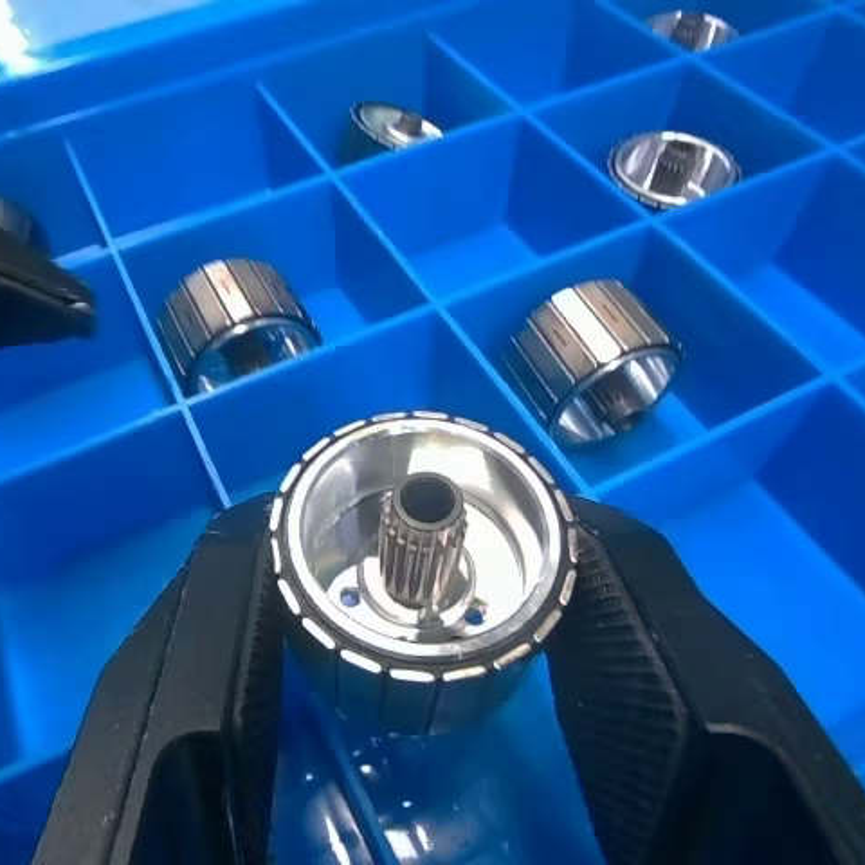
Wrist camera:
- will need to grip the metal roller, how wide is it
Report lengths in inches.
- about 1.3 inches
